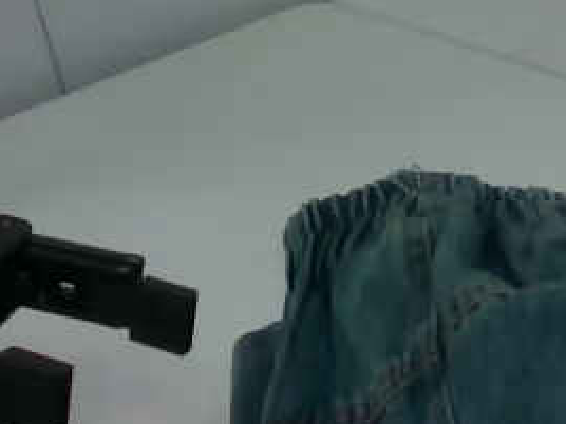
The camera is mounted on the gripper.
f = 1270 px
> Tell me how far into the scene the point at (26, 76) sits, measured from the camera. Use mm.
about 861 millimetres
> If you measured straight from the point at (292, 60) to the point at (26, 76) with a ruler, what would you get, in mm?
about 188 millimetres
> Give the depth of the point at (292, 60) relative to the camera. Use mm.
about 808 millimetres
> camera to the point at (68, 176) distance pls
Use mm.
about 723 millimetres
